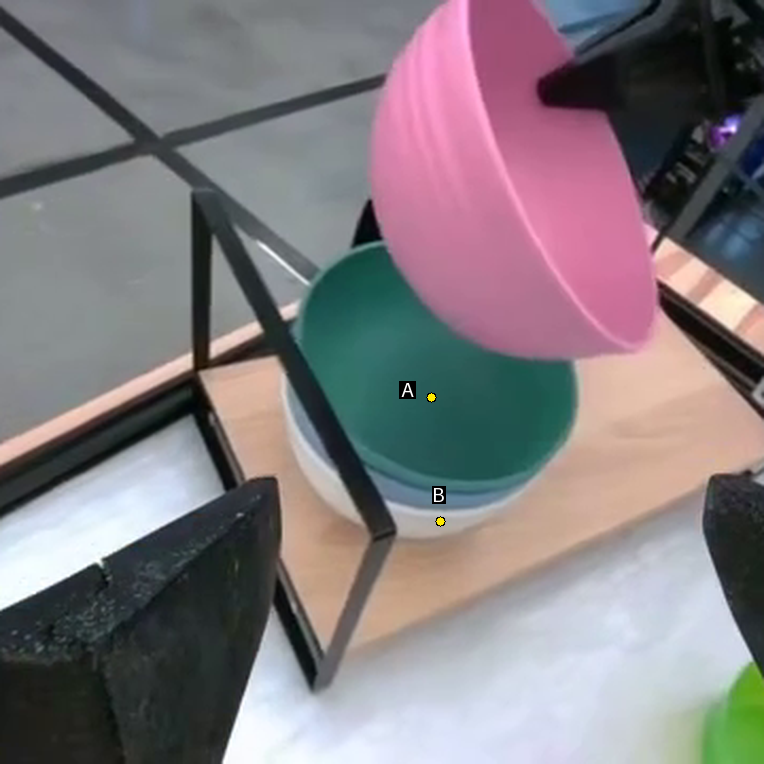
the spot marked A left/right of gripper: Left.
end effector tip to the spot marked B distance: 0.22 m.
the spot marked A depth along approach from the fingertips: 0.24 m.
